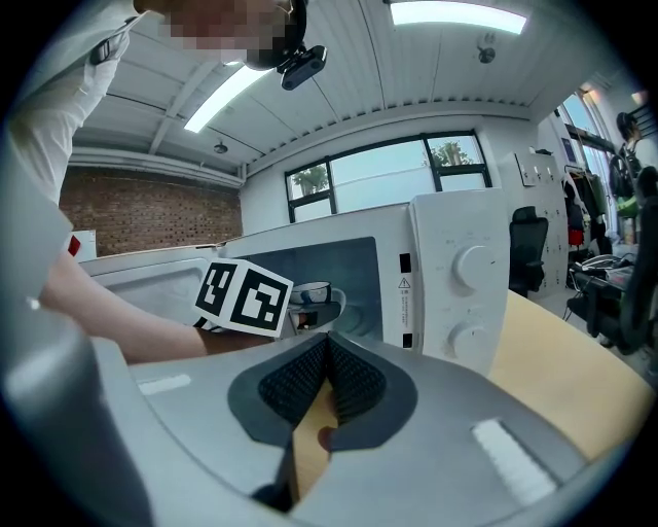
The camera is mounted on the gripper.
- Next, the distance between pixel (x=374, y=128) and the cup at (x=311, y=293). (in metres) Format: JSON
- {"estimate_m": 2.80}
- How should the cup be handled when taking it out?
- Grip it gently and keep it upright so it doesn't tip or knock against the sides.
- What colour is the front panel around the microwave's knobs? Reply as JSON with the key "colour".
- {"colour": "white"}
- Say the depth of pixel (x=431, y=243). (in metres) Format: JSON
- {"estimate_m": 0.14}
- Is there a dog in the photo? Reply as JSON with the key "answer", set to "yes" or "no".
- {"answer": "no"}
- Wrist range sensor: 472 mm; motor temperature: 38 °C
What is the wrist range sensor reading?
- The wrist range sensor reads 472 mm.
- Is the cup at (x=311, y=293) in excess of 0.3 m from the lens? Format: JSON
- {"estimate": false}
- Where along the depth axis is pixel (x=374, y=128), counting from the camera? (in metres) Format: JSON
- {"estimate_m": 1.93}
